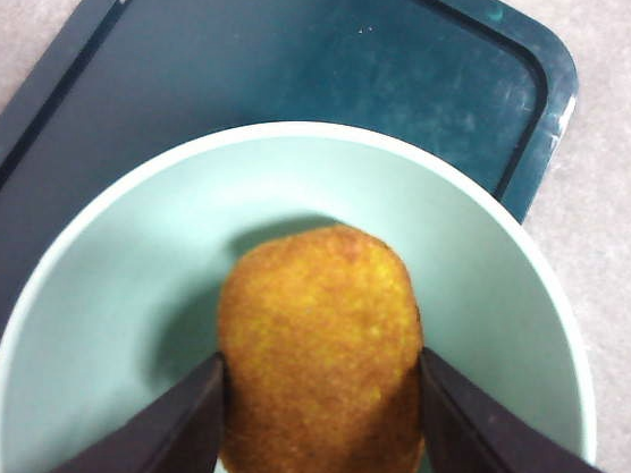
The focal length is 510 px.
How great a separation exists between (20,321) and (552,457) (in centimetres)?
9.8

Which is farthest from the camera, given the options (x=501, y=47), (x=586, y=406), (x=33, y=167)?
(x=501, y=47)

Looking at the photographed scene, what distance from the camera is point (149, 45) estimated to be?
0.583ft

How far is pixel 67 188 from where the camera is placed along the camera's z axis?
166 millimetres

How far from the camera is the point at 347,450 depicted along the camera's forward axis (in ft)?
0.361

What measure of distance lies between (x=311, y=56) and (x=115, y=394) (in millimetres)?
125

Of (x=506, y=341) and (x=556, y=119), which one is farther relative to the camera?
(x=556, y=119)

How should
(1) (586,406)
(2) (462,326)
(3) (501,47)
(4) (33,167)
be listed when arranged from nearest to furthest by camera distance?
(1) (586,406)
(2) (462,326)
(4) (33,167)
(3) (501,47)

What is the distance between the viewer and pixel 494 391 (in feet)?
0.416

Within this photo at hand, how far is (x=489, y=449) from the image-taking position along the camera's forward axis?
7.9cm

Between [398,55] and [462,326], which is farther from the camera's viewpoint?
[398,55]

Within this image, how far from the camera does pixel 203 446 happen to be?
4.00 inches

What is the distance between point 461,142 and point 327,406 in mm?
109

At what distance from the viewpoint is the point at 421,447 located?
0.121 m

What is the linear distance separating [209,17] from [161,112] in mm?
39

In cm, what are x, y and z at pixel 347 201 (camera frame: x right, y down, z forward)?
(0.9, -0.9, 13.5)

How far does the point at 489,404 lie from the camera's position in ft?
0.305

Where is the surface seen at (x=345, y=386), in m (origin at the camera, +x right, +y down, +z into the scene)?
(0.006, 0.032, 0.110)

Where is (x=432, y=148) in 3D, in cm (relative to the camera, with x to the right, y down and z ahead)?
(4.0, -3.1, 17.7)

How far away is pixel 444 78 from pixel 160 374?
0.446 ft

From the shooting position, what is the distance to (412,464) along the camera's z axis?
117 millimetres

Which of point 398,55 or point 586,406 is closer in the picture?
point 586,406

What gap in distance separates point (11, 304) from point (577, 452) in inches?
6.16
